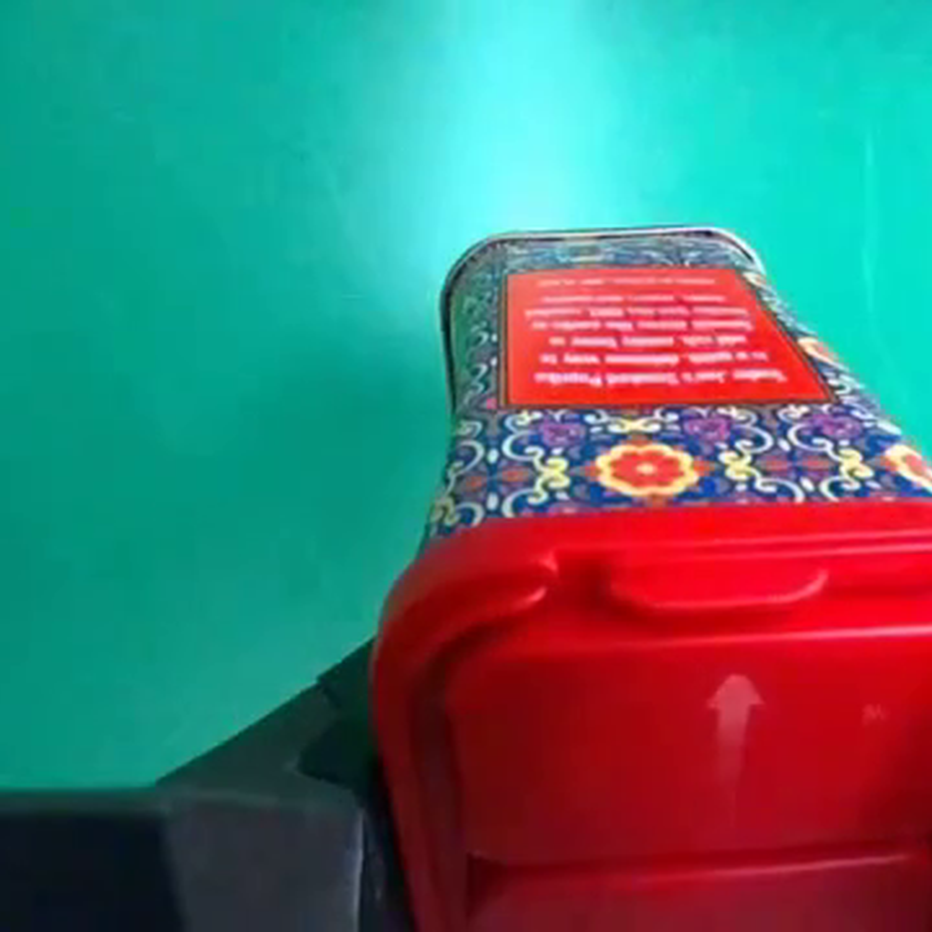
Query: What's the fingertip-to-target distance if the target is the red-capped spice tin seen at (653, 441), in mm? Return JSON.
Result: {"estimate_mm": 47}
